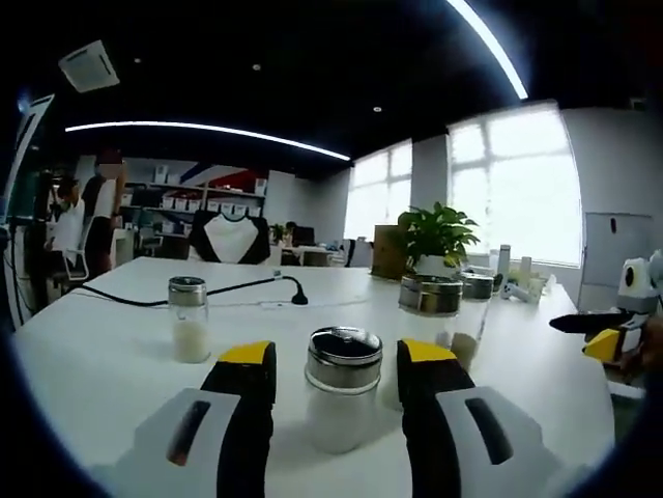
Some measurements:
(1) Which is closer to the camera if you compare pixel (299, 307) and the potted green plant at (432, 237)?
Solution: pixel (299, 307)
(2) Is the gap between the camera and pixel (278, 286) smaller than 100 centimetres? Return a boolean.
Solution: true
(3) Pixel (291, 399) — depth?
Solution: around 16.0 centimetres
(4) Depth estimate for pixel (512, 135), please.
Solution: around 163.6 centimetres
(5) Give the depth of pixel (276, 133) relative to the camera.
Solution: around 335.3 centimetres
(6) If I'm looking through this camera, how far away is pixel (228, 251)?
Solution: around 106.9 centimetres
